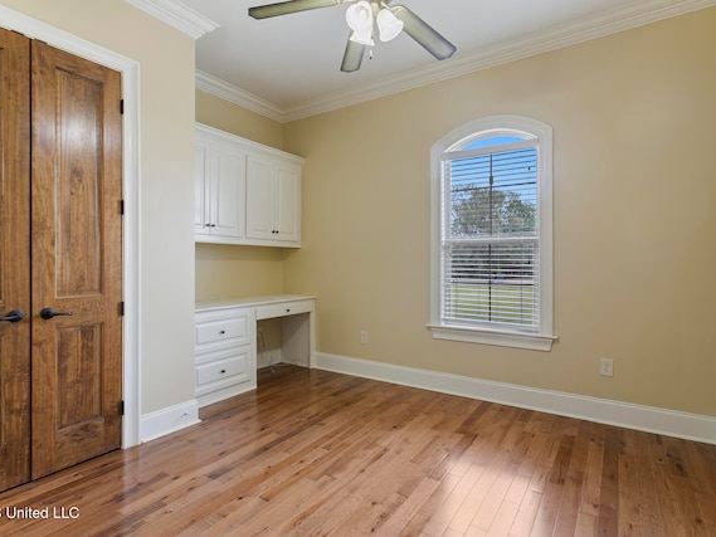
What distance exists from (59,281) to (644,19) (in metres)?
4.15

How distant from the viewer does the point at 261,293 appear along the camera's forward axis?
458cm

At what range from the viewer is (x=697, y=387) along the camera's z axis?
8.58 feet

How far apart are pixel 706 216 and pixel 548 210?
38.7 inches

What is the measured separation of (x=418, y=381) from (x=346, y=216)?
1847 millimetres

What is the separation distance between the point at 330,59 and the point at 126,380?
9.89ft

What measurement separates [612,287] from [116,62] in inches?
145

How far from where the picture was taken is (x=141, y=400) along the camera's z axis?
2661mm

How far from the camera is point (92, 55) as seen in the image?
7.95 ft

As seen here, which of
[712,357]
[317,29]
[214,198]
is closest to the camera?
[712,357]

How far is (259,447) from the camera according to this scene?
2.60 meters

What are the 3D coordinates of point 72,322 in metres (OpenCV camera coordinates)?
(-1.64, 0.31, 2.36)

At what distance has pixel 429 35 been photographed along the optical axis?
243 centimetres

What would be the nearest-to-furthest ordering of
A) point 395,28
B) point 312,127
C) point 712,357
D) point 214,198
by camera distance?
point 395,28 < point 712,357 < point 214,198 < point 312,127

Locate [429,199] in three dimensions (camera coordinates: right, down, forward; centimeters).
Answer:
(68, -65, 373)

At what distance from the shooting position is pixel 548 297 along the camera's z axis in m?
3.15

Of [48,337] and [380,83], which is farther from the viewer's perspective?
[380,83]

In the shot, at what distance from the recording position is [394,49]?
3372mm

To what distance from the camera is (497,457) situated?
2439 millimetres

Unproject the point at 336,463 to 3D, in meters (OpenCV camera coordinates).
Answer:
(-0.12, 1.16, 2.39)

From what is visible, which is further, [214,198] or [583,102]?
[214,198]

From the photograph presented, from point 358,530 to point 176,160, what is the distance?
2.55m

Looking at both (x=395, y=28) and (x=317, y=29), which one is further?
(x=317, y=29)
